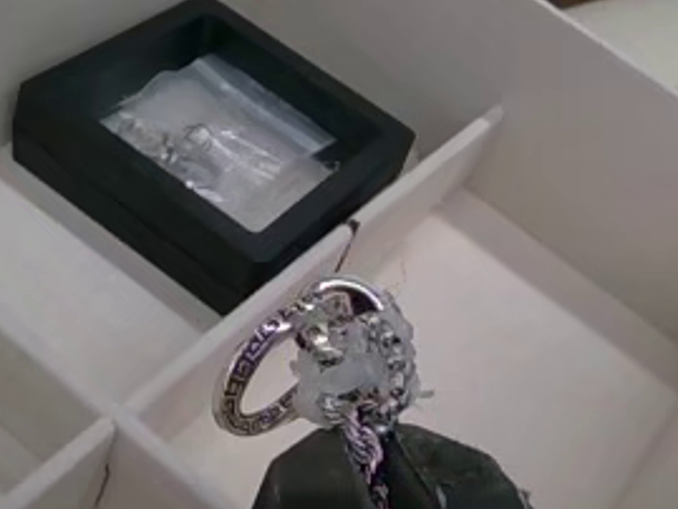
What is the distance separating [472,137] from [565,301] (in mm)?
48

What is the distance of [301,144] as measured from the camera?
0.799ft

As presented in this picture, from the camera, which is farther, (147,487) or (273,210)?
(273,210)

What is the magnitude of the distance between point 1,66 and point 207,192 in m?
0.05

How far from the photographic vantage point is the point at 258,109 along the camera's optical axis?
0.25m

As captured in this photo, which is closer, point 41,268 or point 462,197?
point 41,268

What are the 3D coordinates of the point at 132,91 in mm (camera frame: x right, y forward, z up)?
(-49, 237, 38)

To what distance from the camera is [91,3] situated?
22.4 centimetres

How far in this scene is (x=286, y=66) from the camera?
250 millimetres

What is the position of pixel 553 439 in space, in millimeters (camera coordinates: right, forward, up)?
(48, 222, -41)

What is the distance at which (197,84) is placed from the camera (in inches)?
9.74

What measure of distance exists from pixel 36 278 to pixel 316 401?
0.385ft

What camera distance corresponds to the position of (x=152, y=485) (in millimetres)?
155

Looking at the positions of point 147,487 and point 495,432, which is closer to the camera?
point 147,487

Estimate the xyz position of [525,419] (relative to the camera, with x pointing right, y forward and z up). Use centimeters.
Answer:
(4.2, 22.3, -3.7)

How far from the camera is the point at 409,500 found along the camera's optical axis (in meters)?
0.08

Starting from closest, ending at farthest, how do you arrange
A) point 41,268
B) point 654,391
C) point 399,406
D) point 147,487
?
point 399,406 → point 147,487 → point 41,268 → point 654,391

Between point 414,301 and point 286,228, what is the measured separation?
4.1 cm

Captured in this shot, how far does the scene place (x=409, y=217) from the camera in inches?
9.48

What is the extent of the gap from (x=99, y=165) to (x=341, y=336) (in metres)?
0.12

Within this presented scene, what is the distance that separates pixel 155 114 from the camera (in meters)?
0.23

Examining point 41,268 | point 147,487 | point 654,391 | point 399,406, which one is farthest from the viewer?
point 654,391
